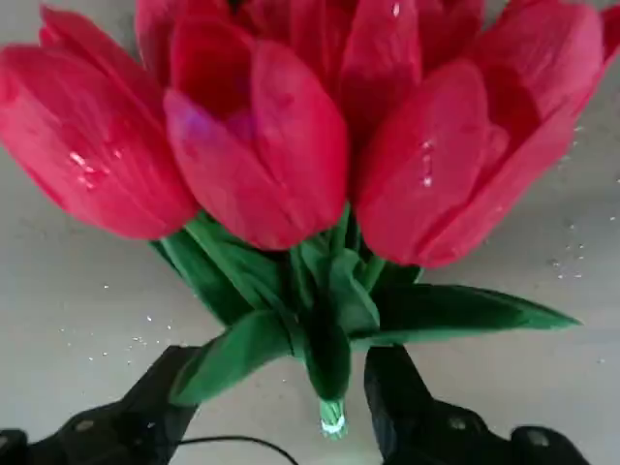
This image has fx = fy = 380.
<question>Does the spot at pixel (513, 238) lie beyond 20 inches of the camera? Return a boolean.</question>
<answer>False</answer>
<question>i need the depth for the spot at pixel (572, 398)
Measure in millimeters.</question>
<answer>Roughly 293 millimeters from the viewpoint.</answer>
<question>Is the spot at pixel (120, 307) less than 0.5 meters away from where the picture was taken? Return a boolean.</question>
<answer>True</answer>
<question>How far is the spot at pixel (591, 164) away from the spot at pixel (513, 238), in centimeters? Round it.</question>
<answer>That's roughly 5 centimeters.</answer>
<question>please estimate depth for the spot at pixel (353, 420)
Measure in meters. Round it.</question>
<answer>Roughly 0.32 meters.</answer>
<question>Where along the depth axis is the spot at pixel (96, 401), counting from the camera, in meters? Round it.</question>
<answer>It's roughly 0.30 meters from the lens.</answer>
